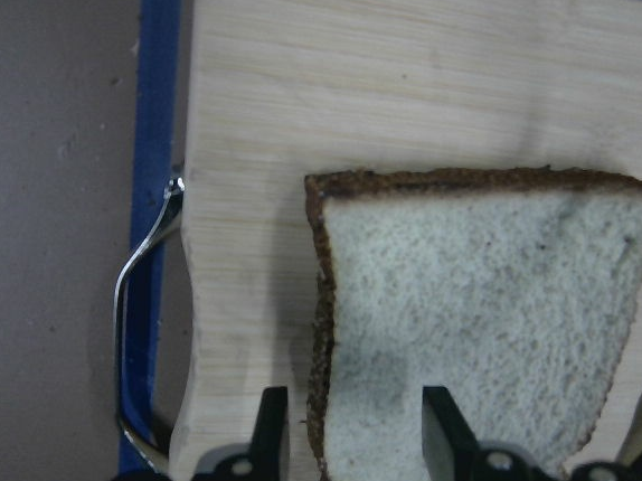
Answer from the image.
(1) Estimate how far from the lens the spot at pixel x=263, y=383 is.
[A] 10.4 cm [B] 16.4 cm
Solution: B
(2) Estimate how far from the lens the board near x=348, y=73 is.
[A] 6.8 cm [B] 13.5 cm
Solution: B
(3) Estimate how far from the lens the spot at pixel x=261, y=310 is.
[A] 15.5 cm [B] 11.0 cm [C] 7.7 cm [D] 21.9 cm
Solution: A
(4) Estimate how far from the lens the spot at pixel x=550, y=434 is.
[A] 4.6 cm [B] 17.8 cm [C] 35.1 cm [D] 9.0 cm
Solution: B
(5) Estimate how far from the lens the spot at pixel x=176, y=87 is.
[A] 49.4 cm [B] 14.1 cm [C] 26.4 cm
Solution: B
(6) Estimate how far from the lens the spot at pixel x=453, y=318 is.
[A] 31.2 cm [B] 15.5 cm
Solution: B
